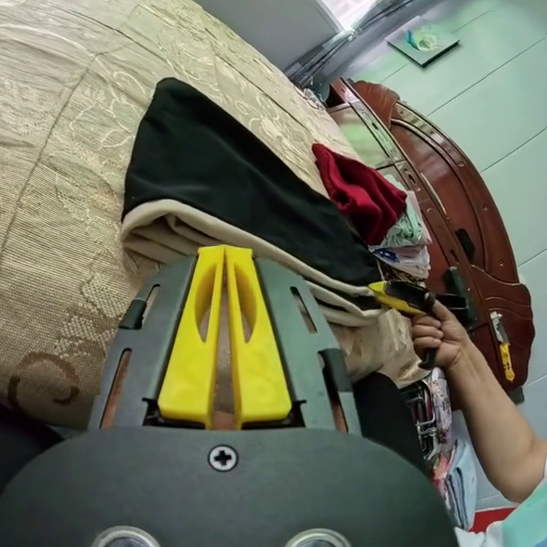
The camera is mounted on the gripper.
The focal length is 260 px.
If I'm looking through this camera, how far away is the spot at (361, 205)? In metres, please. Round it. Digits only.
0.8
Check: the spot at (316, 112) nearer than 3 m to camera?
Yes.
Does the camera see the spot at (395, 60) from a shorter distance than the spot at (93, 371)?
No.
Please determine how far apart the spot at (316, 112) and the spot at (306, 43) are. In metres, please. Round it. Digits only.
1.0
What is the true 3D distance from the spot at (93, 371) to the spot at (361, 205)? In metres, please. Round it. Digits only.
0.8
If I drew a straight line from the spot at (291, 90) to the spot at (410, 53), how long would it be? In metres, please. Round it. Digits only.
1.4
